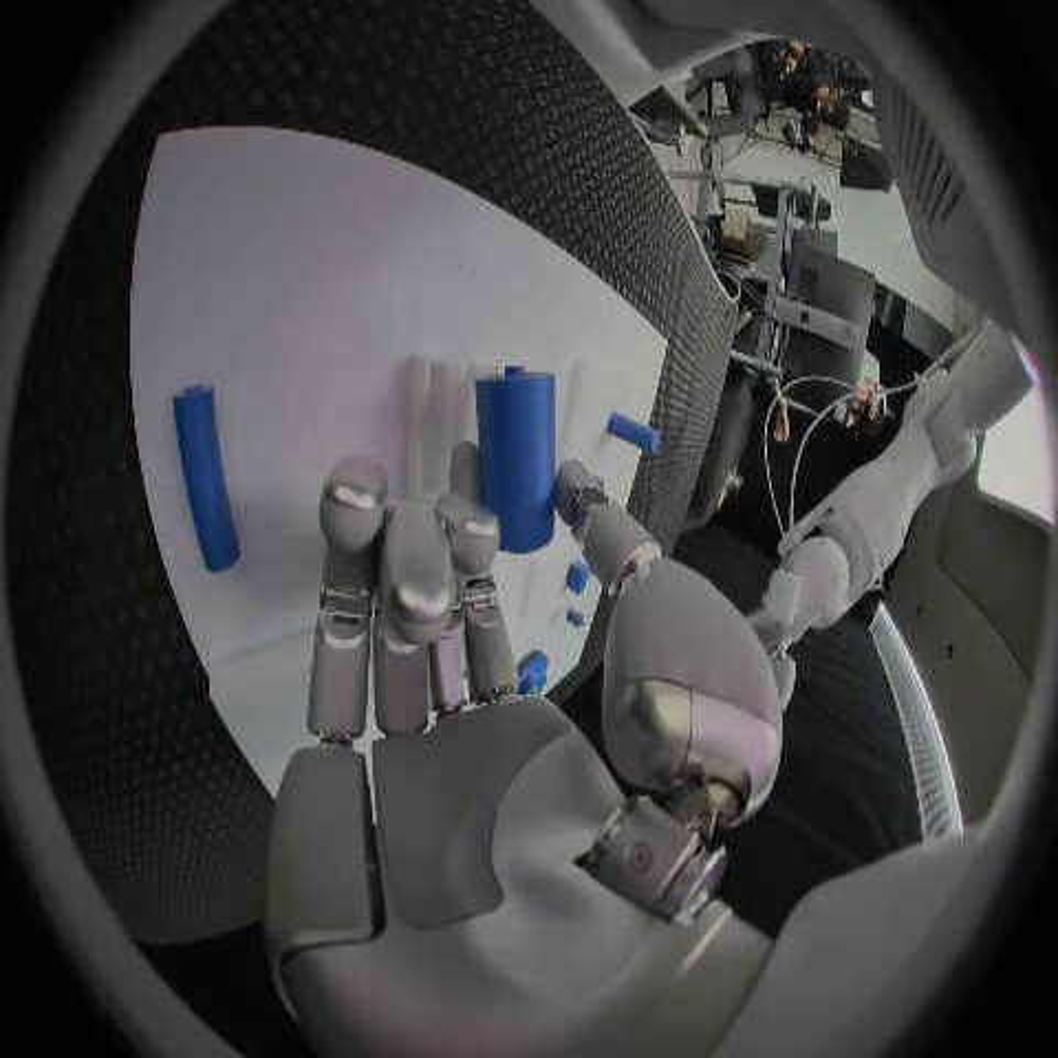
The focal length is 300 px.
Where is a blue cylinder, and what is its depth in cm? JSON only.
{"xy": [516, 408], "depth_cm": 10.3}
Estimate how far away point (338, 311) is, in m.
0.087
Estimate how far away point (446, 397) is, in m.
0.135
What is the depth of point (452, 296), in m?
0.117
